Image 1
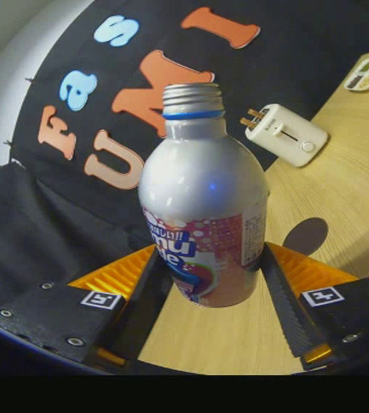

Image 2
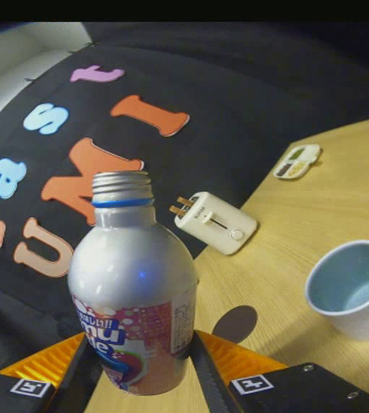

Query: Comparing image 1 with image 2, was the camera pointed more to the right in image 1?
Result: No
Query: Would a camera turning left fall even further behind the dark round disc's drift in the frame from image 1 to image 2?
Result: No
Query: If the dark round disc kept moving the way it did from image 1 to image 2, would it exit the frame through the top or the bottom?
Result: The bottom
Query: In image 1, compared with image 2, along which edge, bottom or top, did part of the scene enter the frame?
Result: Bottom
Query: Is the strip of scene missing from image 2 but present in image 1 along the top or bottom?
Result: Bottom
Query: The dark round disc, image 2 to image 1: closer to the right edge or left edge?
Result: Right edge
